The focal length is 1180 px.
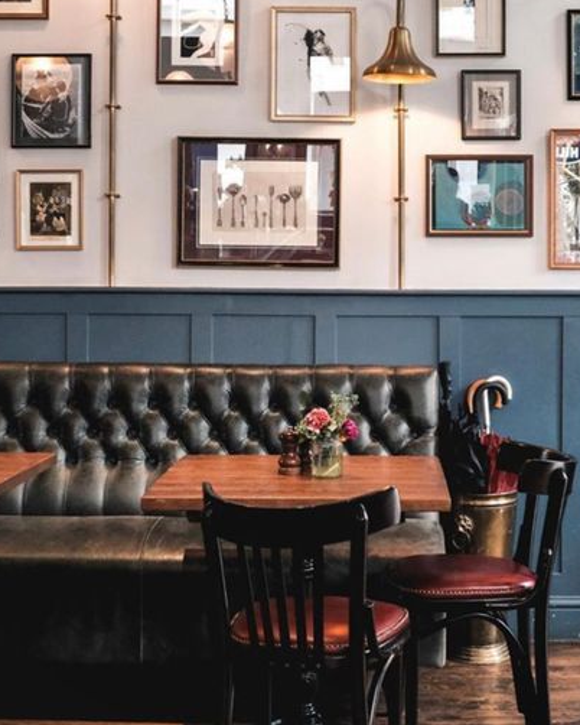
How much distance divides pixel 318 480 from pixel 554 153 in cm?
214

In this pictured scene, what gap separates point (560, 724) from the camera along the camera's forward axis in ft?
13.5

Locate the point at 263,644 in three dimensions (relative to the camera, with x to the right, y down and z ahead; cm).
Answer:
(-7, 74, 319)

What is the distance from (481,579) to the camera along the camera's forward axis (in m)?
3.69

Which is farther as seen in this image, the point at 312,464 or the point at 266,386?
the point at 266,386

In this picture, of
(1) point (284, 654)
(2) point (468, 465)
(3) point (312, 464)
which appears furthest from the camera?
(2) point (468, 465)

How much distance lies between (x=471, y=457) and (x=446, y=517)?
0.29 m

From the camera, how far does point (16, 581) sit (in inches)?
170

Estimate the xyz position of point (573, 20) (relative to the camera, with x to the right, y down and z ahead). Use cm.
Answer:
(125, -151, 508)

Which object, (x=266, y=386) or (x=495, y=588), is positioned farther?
(x=266, y=386)

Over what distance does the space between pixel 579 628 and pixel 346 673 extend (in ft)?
4.52

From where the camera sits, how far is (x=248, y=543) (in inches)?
119

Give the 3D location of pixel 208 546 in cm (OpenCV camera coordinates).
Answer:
(-21, 47, 312)

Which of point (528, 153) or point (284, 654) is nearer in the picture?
point (284, 654)

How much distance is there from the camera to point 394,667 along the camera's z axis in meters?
3.49

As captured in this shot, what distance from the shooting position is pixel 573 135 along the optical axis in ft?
16.8

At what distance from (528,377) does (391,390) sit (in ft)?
2.14

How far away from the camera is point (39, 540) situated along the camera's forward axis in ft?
14.4

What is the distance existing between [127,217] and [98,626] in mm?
1860

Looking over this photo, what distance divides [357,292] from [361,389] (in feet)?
1.54

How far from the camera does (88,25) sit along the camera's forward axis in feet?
17.2

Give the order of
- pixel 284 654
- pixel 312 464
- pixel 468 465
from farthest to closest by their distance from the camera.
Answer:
pixel 468 465
pixel 312 464
pixel 284 654

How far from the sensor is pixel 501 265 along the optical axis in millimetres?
5189
